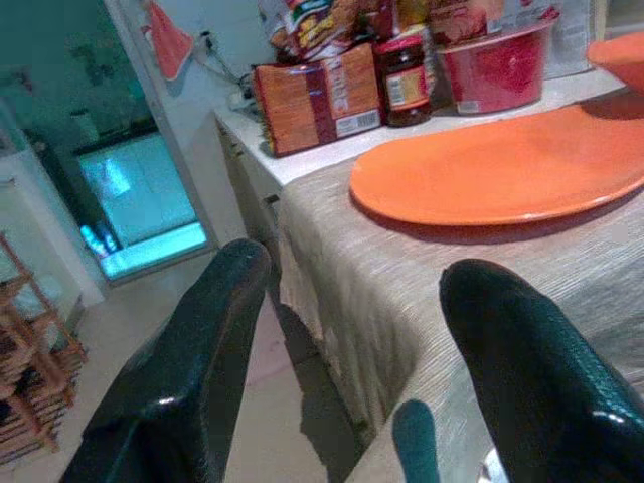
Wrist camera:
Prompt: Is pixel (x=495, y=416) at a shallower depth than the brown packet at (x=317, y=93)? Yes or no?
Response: yes

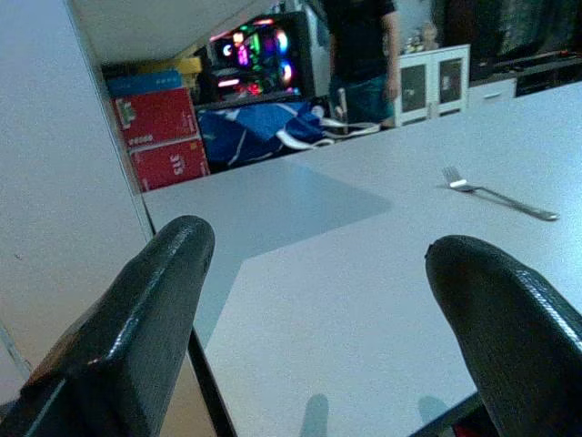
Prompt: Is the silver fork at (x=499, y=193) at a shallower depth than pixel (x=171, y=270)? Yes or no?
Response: no

